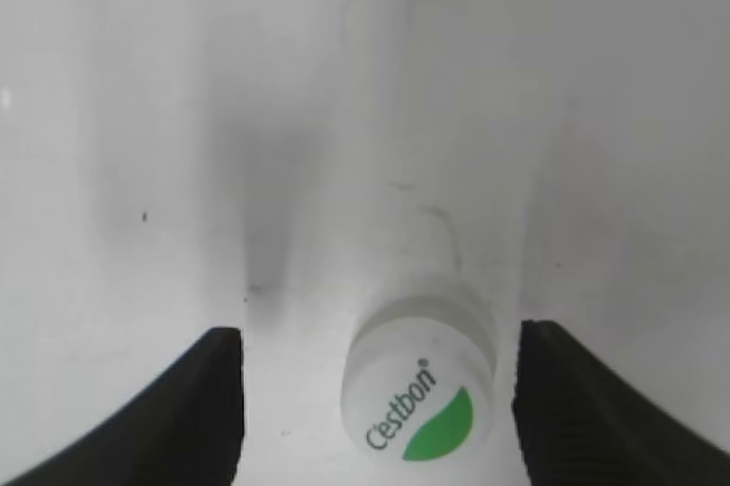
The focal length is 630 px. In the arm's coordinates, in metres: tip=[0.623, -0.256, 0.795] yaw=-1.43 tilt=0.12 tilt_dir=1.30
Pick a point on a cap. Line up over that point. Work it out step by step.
Cap: pixel (418, 393)
Going straight down, the gripper lands at: (381, 373)
Gap right in the image ≈ 0.007 m
Gap up in the image ≈ -0.003 m
Image right, in the arm's axes = (cos(yaw), sin(yaw)) = (cos(-1.43), sin(-1.43)) = (0.140, -0.990)
Image up, in the arm's axes = (-sin(yaw), cos(yaw)) = (0.990, 0.140)
Move = gap right × image right + gap up × image up = 0.007 × (0.140, -0.990) + (-0.003) × (0.990, 0.140) = (-0.002, -0.007) m
Target = tip + move = (0.623, -0.256) + (-0.002, -0.007) = (0.621, -0.263) m
Distance to move = √((-0.002)² + (-0.007)²) = 0.007 m
Lined up already (within 0.02 m)? 0.007 < 0.02, so yes
